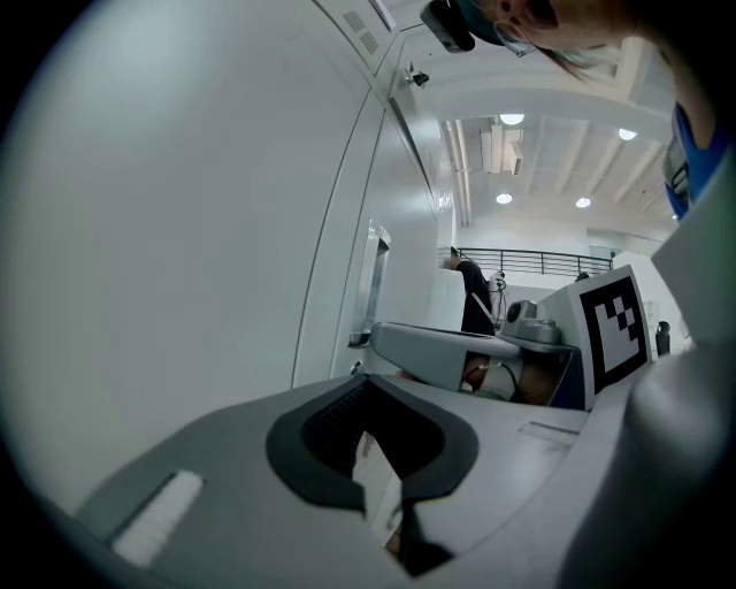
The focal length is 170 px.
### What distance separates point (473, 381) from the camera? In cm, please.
9.3 centimeters

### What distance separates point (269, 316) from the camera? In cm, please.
7.6 centimeters

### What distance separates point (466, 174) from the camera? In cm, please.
366.9 centimeters

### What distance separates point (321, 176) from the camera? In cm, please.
9.1 centimeters

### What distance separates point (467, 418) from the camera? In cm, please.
5.4 centimeters

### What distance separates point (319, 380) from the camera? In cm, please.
10.6 centimeters

